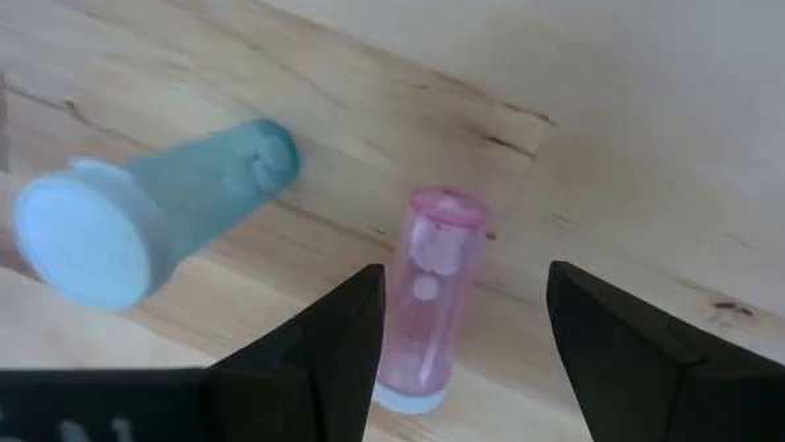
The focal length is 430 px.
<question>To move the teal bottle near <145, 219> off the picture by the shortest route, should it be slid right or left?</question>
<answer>Left</answer>
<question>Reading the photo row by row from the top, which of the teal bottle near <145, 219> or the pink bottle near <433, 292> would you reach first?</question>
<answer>The teal bottle</answer>
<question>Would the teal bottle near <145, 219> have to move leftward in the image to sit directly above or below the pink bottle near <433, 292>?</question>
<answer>No</answer>
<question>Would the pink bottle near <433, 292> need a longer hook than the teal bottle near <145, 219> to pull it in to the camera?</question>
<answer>Yes</answer>
